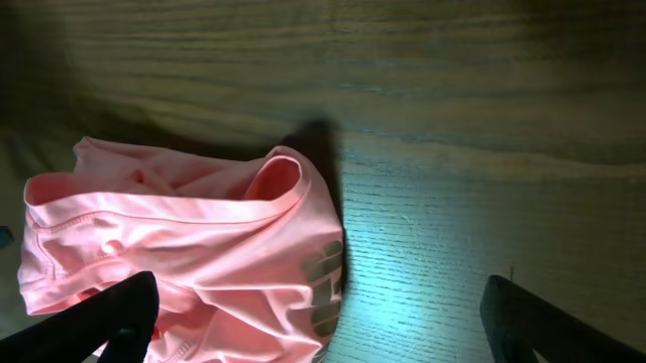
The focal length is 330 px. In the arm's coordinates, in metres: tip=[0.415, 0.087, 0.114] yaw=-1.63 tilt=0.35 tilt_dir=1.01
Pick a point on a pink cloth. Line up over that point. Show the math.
Pink cloth: pixel (225, 225)
Spot straight below the gripper: (381, 186)
Gap right in the image ≈ -0.086 m
Gap up in the image ≈ -0.020 m
Image right, in the arm's axes = (cos(yaw), sin(yaw)) = (cos(-1.63), sin(-1.63)) = (-0.059, -0.998)
Image up, in the arm's axes = (-sin(yaw), cos(yaw)) = (0.998, -0.059)
Move = gap right × image right + gap up × image up = -0.086 × (-0.059, -0.998) + (-0.020) × (0.998, -0.059) = (-0.015, 0.087) m
Goal = tip + move = (0.415, 0.087) + (-0.015, 0.087) = (0.400, 0.174) m
Distance to move = √((-0.015)² + 0.087²) = 0.088 m
Lined up before the move (within 0.02 m)? 0.088 ≥ 0.02, so no
